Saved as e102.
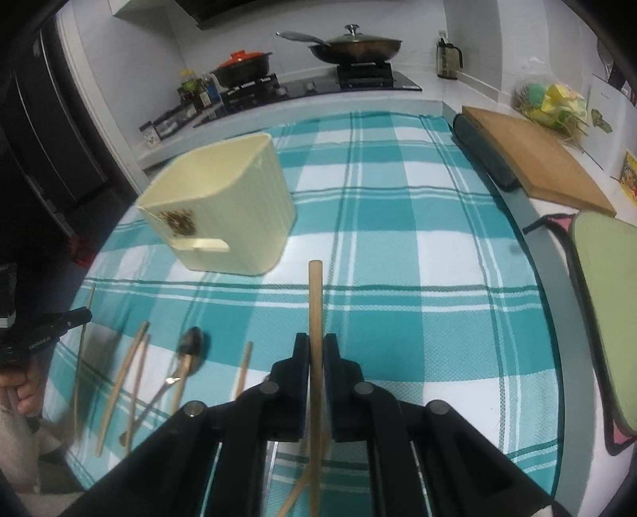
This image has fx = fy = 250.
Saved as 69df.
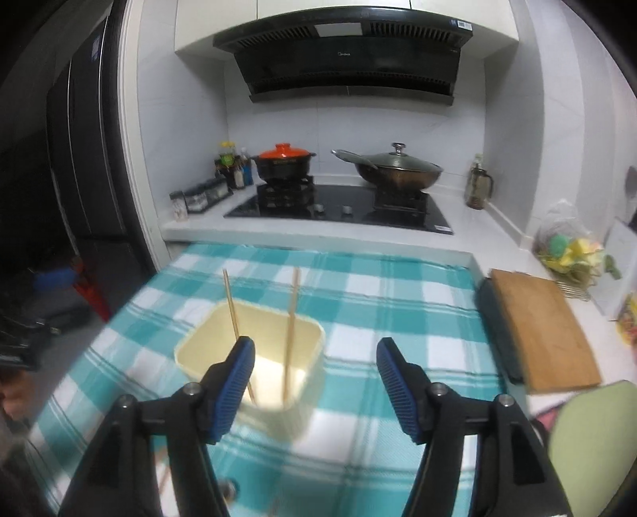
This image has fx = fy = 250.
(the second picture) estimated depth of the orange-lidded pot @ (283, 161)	30.5 inches.
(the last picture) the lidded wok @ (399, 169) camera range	25.1 inches.
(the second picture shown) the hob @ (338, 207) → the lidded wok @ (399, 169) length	9.5 inches.
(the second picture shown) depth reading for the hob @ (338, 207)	31.4 inches.
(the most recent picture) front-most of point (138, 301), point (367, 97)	Point (138, 301).
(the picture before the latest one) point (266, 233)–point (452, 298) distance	8.1 inches.
